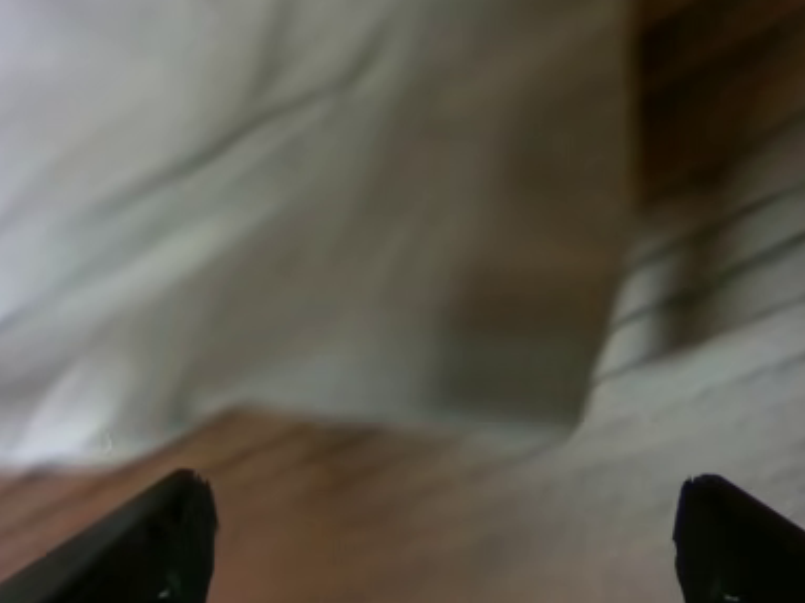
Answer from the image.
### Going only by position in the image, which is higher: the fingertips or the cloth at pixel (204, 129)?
The cloth at pixel (204, 129) is higher in the image.

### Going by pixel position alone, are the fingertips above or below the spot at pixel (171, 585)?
The fingertips appear above the spot at pixel (171, 585) in the photo.

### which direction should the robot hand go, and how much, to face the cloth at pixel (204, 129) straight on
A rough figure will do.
Aligning the claw with the cloth in the end effector's frame takes 2in left and 2in up.

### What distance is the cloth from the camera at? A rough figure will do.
The depth of the cloth is 4in.

